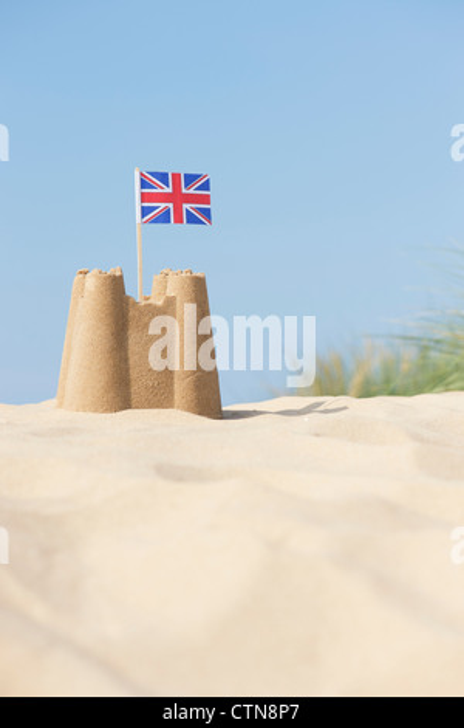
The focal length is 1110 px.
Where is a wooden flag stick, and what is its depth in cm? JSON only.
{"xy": [139, 233], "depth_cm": 123.1}
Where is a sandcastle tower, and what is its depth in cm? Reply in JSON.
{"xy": [130, 343], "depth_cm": 116.0}
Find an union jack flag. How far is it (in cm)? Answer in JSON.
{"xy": [174, 199], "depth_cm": 124.3}
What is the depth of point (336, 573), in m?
0.672
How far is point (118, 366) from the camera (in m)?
1.152
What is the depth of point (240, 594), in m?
0.665
